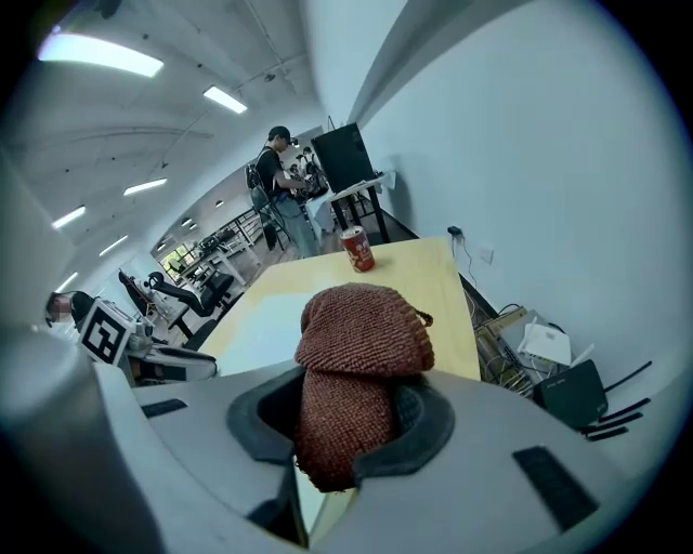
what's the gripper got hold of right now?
a brown knitted fabric item
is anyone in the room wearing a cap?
yes, a person standing in the back
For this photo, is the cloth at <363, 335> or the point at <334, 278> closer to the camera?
The cloth at <363, 335> is closest.
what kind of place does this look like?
it looks like an open office or lab space with white walls and ceiling lights.
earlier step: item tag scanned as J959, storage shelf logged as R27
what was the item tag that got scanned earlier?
the item tag was scanned as J959.
